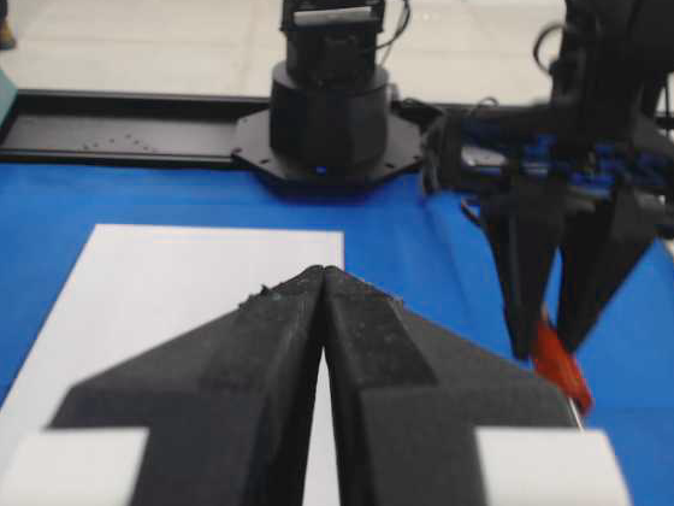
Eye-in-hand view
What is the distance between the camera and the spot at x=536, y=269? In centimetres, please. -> 33 centimetres
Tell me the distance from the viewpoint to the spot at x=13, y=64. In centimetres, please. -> 264 centimetres
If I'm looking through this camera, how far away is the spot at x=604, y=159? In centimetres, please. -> 34 centimetres
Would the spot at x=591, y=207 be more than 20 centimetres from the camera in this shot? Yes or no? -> Yes
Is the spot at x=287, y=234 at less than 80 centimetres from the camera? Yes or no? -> Yes
